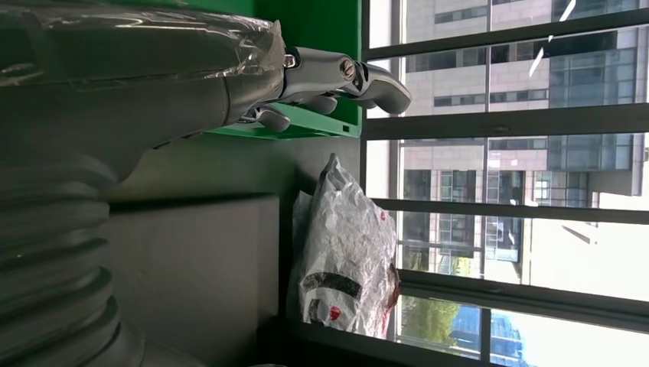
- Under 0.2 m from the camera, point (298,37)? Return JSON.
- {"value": false}
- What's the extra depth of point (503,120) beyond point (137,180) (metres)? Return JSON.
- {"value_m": 1.16}
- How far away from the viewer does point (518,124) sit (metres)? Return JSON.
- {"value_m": 1.38}
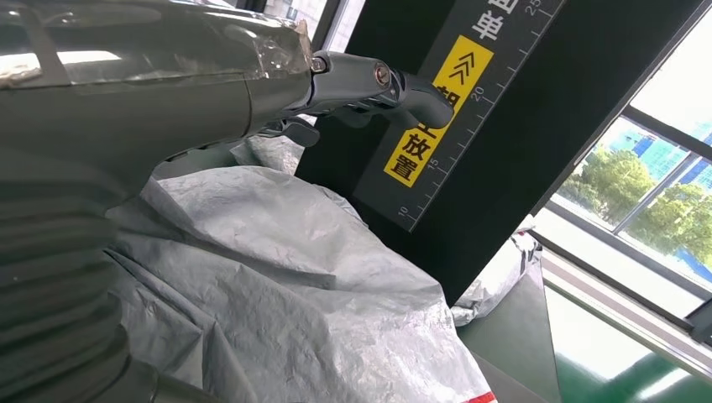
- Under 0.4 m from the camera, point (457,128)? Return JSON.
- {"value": true}
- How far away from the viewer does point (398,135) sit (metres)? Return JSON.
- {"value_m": 0.19}
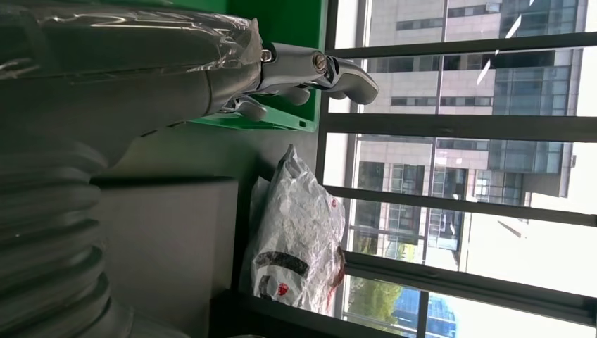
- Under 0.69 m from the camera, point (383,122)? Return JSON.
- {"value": false}
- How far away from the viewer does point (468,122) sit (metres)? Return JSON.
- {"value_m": 1.40}
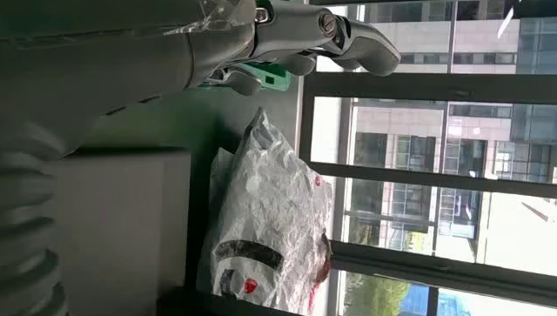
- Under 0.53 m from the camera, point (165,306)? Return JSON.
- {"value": true}
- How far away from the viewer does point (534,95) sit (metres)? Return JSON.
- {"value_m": 1.32}
